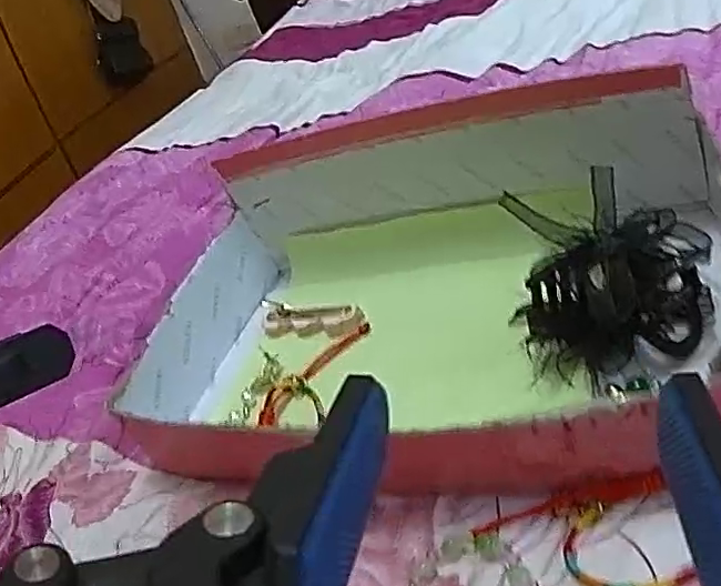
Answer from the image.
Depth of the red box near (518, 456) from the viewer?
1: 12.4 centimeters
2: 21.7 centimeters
2
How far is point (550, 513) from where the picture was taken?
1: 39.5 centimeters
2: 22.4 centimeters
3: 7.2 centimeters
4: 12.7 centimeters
2
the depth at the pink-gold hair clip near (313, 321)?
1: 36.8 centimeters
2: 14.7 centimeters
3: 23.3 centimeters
1
